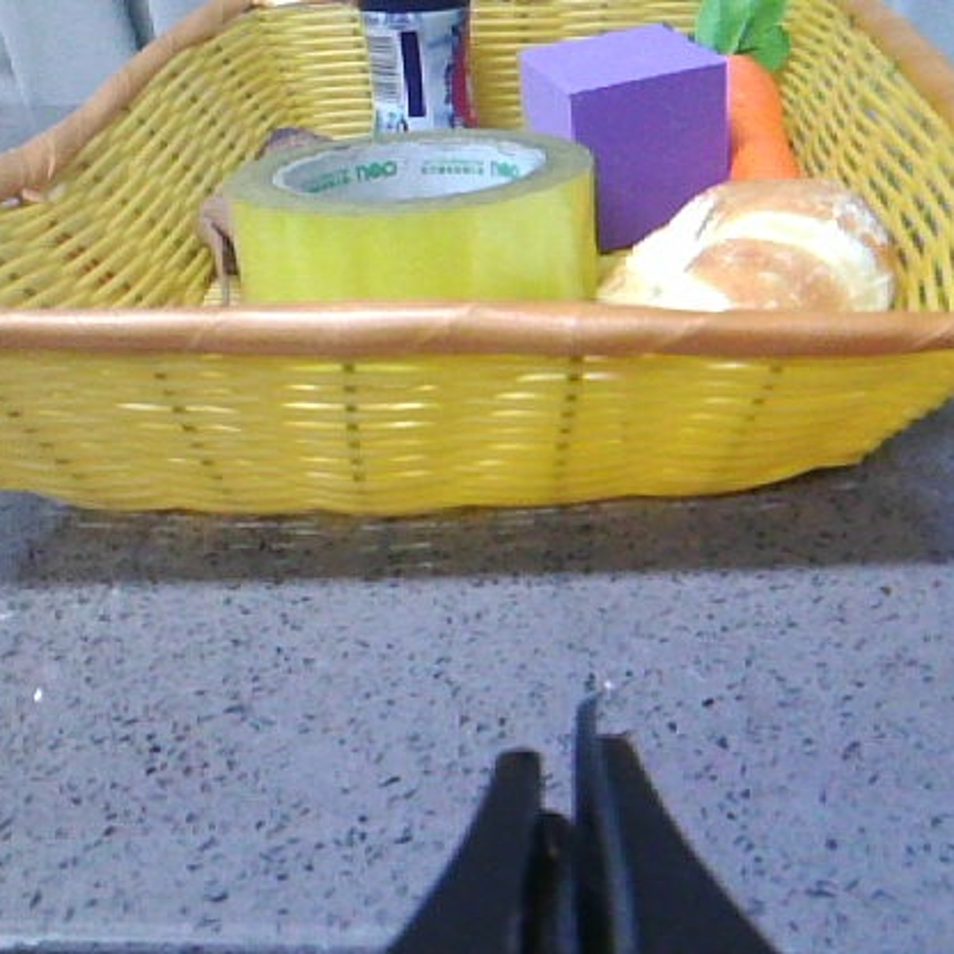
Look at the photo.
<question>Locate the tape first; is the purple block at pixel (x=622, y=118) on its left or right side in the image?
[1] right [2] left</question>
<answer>1</answer>
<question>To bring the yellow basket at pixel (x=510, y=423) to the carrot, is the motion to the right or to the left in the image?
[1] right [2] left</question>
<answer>1</answer>
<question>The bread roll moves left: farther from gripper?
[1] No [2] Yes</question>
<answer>1</answer>
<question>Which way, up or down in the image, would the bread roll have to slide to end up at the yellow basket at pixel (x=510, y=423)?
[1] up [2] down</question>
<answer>2</answer>
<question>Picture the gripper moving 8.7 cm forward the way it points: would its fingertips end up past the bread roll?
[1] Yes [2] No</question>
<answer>2</answer>
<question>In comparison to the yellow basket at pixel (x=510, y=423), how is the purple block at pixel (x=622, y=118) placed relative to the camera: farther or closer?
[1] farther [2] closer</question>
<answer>1</answer>
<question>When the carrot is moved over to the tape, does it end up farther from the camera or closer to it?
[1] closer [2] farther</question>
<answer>1</answer>
